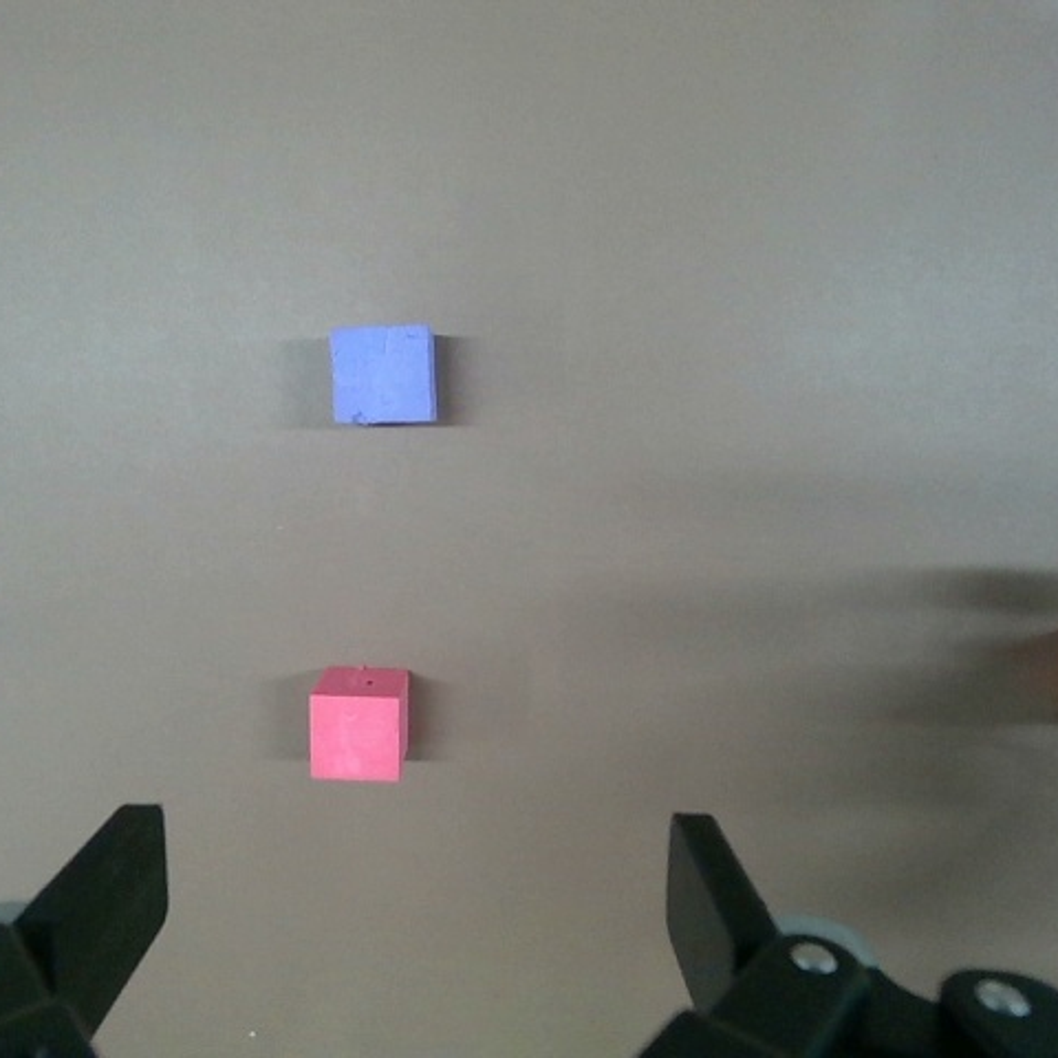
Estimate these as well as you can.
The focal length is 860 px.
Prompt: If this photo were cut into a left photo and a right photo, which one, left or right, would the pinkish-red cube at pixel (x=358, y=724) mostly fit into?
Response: left

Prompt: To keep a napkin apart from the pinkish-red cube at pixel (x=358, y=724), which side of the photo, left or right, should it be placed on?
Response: right

